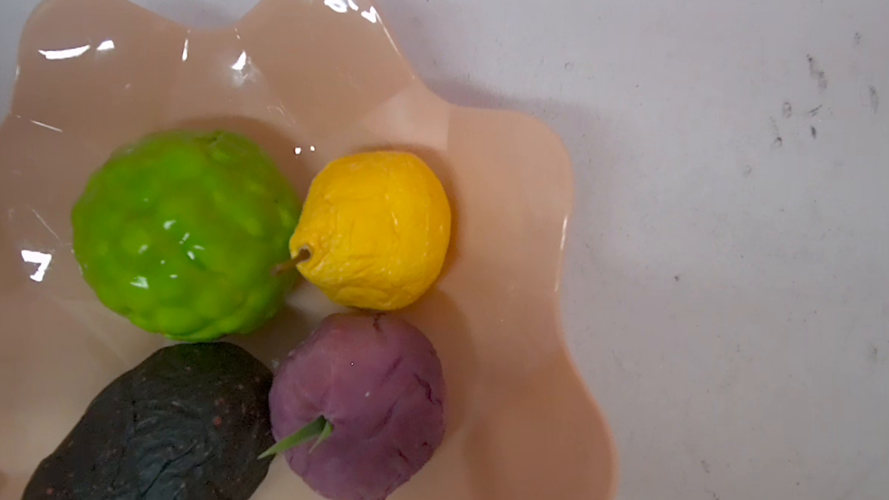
The photo shows the bumpy lime-green ball seen at <184, 216>, relative to the purple ball seen at <359, 376>, on the left.
The side of the image the bumpy lime-green ball seen at <184, 216> must move toward to reach the yellow fruit seen at <374, 226> is the right.
Vertical direction of the purple ball seen at <359, 376> from the bumpy lime-green ball seen at <184, 216> in the frame: down
